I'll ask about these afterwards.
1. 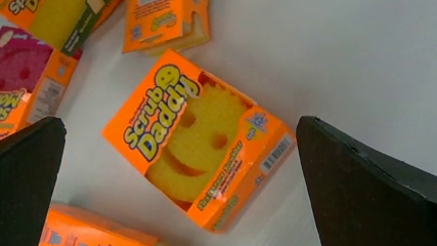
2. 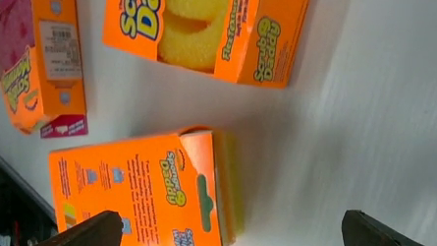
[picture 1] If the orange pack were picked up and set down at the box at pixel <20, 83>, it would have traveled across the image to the left.
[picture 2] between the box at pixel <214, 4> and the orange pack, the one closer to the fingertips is the box.
